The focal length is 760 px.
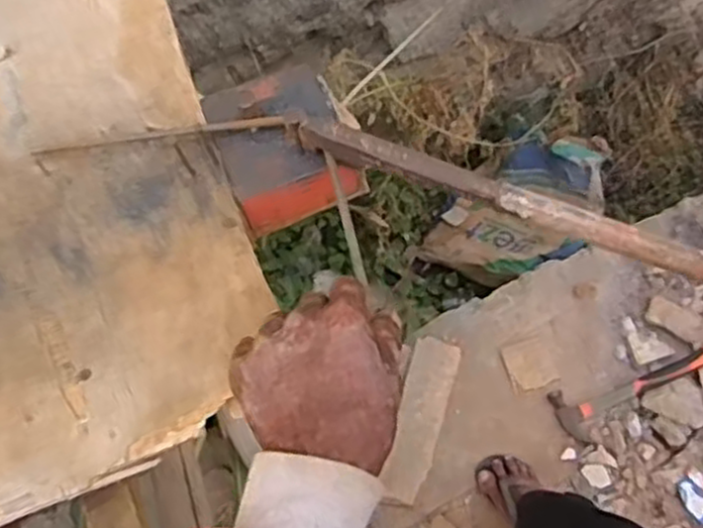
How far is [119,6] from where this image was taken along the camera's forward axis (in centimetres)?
64.2

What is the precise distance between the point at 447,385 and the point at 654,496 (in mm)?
428

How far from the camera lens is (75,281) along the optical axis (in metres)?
0.539

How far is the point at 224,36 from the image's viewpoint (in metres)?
1.574

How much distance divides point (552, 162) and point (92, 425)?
1624mm

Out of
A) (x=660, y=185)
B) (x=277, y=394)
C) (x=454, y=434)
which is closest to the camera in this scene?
(x=277, y=394)

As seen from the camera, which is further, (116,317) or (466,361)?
(466,361)

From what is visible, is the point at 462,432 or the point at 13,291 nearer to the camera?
the point at 13,291

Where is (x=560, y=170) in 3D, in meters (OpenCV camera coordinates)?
(0.534, -0.236, 1.929)

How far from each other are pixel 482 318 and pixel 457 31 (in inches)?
27.30

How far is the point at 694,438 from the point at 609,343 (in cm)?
23.8

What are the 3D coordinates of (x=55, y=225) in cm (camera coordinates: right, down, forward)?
(-21.2, -2.7, 55.7)

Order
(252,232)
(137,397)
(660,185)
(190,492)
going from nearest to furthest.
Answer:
(137,397) < (252,232) < (190,492) < (660,185)

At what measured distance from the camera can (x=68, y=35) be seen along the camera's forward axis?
633mm

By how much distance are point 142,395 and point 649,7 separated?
1979mm

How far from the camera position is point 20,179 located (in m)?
0.574

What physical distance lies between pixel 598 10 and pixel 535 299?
0.888 metres

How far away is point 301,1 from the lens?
1600mm

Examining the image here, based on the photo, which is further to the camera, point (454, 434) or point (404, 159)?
point (454, 434)

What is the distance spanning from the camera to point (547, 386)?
147.0 cm

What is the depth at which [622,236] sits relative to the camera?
500mm

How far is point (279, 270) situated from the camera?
1.920m

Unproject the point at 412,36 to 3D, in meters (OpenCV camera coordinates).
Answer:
(0.140, -0.520, 1.754)
